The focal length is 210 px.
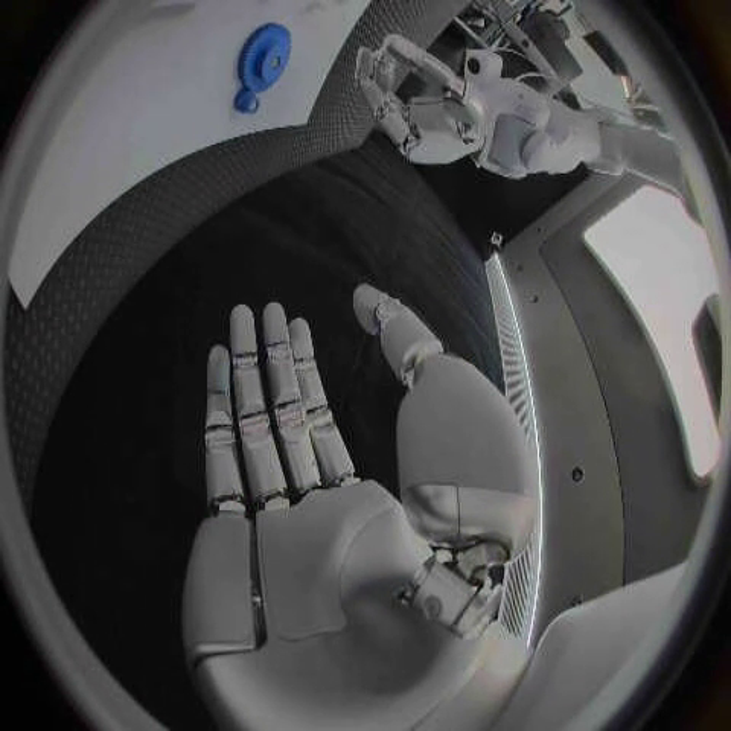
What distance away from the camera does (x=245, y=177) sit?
215 mm

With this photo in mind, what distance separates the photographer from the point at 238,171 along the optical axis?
0.633 feet

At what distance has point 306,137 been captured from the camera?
27.6cm

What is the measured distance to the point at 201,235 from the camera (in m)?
0.19

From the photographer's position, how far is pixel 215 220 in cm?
20.4

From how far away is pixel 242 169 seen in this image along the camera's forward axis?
199 mm

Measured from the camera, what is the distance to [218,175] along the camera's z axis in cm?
16.7
